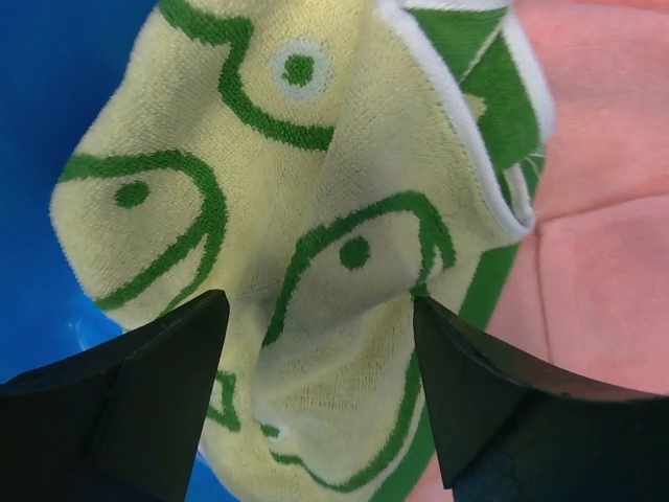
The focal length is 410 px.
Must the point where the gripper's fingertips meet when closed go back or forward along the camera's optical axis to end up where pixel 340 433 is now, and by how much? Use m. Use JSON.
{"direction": "forward", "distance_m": 0.033}

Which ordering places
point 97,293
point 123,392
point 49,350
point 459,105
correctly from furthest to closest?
point 49,350 → point 97,293 → point 459,105 → point 123,392

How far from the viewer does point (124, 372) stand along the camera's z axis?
8.0 centimetres

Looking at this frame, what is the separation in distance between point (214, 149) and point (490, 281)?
0.12 m

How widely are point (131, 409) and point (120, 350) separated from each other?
14mm

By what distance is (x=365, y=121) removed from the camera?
0.404 ft

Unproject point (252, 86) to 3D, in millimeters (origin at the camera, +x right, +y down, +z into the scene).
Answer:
(-26, -56, 136)

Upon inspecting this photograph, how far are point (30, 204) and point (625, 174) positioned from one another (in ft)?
0.78

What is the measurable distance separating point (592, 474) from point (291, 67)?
0.13 meters

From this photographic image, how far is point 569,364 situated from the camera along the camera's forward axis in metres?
0.18

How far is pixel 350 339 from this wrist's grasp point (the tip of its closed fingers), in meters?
0.03

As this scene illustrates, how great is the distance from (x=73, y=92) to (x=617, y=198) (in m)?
0.21

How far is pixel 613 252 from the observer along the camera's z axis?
0.17 metres

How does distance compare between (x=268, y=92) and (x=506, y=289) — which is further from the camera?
(x=506, y=289)

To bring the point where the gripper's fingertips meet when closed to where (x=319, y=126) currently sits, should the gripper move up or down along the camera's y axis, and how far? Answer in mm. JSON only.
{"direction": "up", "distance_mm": 62}

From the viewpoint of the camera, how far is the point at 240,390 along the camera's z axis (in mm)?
204

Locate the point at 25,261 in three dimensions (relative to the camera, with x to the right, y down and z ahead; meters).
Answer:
(-0.137, 0.003, 0.181)

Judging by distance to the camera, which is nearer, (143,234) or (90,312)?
(143,234)

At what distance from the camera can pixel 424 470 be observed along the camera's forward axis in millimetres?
200

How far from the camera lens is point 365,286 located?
14.8 cm

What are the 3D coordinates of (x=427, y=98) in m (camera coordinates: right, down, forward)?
(0.028, -0.046, 0.121)

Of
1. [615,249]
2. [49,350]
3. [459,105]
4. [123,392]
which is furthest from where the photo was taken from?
[49,350]

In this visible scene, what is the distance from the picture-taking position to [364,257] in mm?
144

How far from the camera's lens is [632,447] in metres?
0.04

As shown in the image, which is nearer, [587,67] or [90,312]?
[587,67]

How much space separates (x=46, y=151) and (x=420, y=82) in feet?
0.43

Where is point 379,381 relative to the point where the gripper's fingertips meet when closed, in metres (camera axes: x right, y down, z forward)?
(0.026, 0.037, 0.028)
